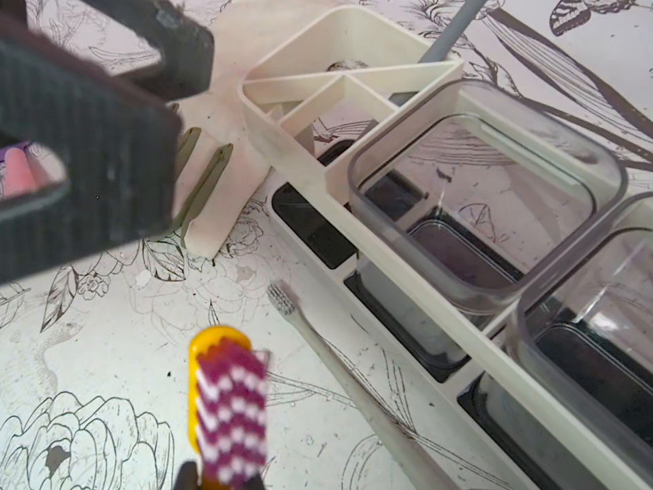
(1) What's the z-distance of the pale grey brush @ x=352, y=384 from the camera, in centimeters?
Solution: 26.2 centimeters
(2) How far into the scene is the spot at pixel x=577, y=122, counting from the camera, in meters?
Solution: 0.343 meters
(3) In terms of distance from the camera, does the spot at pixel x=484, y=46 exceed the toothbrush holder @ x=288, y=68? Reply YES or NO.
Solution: YES
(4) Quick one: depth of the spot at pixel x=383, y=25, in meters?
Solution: 0.235 meters
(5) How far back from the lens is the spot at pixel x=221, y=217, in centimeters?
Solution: 30.9 centimeters
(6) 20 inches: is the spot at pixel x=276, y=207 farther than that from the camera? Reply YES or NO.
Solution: NO
